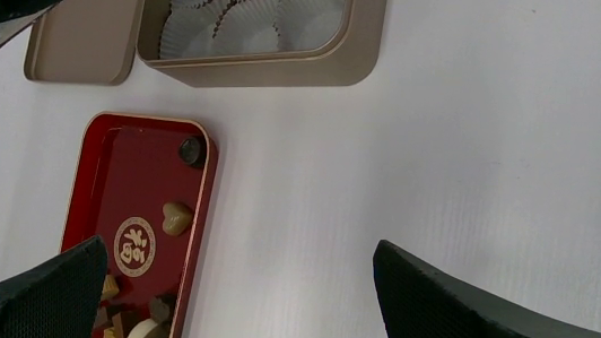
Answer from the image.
### If you were moving the red tray at pixel (130, 171) instead, would you move it right or left, as the camera sees it, to put it dead centre?
right

### For someone standing in front of the camera and facing it, is the tan heart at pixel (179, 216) to their right or left?
right

